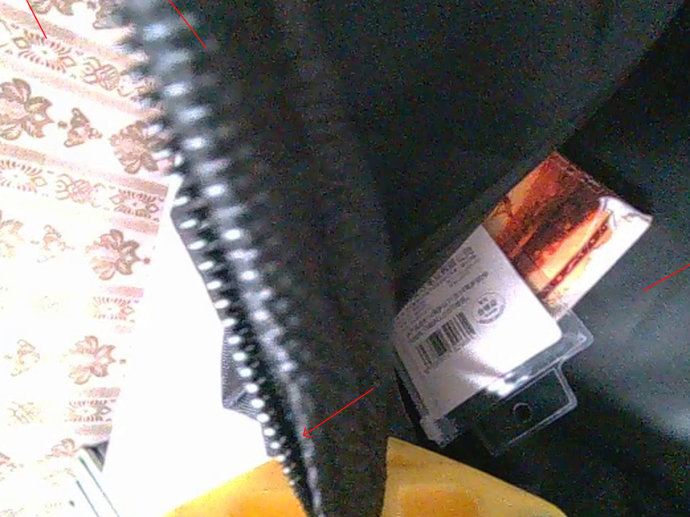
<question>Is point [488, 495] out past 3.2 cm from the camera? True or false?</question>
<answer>true</answer>
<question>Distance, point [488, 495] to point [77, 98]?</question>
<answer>around 66.9 cm</answer>
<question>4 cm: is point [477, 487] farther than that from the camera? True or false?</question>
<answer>true</answer>
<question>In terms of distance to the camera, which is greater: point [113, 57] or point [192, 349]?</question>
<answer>point [113, 57]</answer>
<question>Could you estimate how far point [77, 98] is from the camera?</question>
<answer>around 60.5 cm</answer>
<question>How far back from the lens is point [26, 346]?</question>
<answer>around 61.9 cm</answer>
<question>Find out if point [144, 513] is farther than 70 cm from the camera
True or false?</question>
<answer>false</answer>
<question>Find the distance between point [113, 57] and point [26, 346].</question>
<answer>around 36.5 cm</answer>
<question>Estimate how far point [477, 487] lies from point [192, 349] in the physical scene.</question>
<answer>around 49.0 cm</answer>
